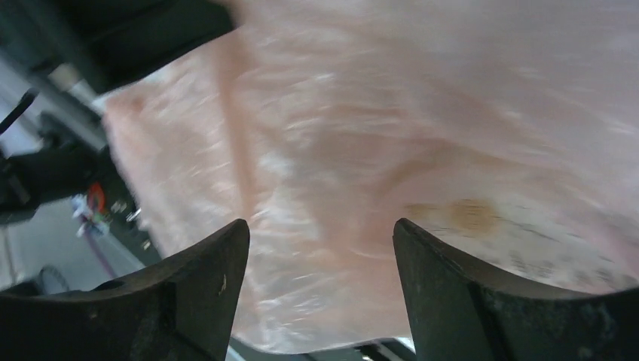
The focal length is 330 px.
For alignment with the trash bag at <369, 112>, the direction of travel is right.
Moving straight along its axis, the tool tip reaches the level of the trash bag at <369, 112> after 8.6 centimetres.
